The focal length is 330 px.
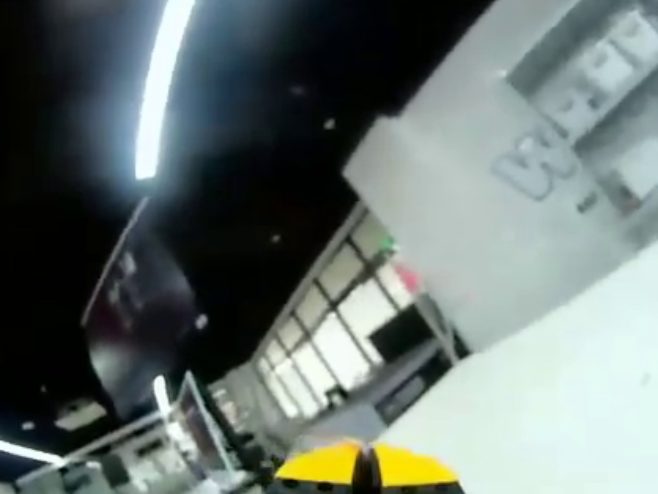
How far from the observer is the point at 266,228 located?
3.63m

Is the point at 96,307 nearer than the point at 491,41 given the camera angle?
Yes

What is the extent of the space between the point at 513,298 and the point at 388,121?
1.92m

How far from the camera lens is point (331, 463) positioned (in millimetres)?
84

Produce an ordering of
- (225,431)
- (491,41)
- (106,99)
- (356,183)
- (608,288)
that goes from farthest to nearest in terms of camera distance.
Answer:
(356,183) → (491,41) → (106,99) → (225,431) → (608,288)

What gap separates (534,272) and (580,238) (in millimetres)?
472

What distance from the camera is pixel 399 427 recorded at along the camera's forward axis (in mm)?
767

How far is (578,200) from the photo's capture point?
1.93 metres

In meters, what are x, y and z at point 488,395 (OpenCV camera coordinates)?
(0.317, 0.291, 0.563)

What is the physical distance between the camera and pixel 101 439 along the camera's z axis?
4326 millimetres

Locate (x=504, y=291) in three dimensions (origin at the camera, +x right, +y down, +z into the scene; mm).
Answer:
(1418, 334, 2432)

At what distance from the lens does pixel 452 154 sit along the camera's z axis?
2586mm

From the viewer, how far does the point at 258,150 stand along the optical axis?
105.53 inches

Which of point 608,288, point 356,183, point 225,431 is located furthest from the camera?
point 356,183

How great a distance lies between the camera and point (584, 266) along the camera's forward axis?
194.9cm

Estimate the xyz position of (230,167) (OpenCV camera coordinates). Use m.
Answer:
(-0.822, -0.677, 2.672)

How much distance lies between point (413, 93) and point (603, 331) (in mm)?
2799

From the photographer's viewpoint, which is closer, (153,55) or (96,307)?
(96,307)

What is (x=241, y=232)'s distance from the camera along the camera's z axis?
11.202 feet

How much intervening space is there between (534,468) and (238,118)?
2546mm

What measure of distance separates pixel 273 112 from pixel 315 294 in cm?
316.0

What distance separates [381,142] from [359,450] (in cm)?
315.0

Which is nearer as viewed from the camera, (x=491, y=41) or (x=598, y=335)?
(x=598, y=335)
